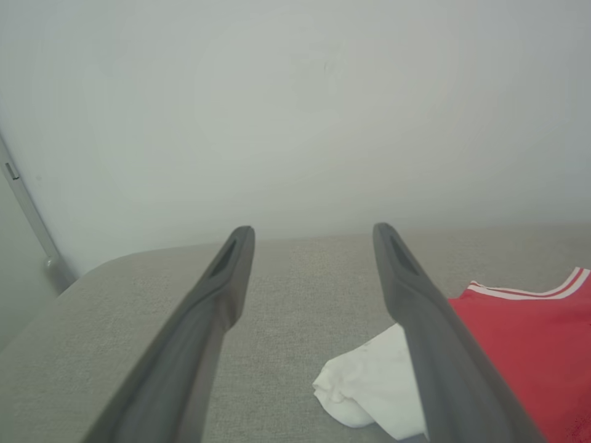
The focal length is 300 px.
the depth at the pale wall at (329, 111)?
55.8 cm

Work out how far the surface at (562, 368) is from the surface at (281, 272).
29.7 cm

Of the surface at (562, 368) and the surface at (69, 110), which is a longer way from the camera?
The surface at (69, 110)

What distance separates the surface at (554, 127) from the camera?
53.7 cm

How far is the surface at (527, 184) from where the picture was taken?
59.4 cm

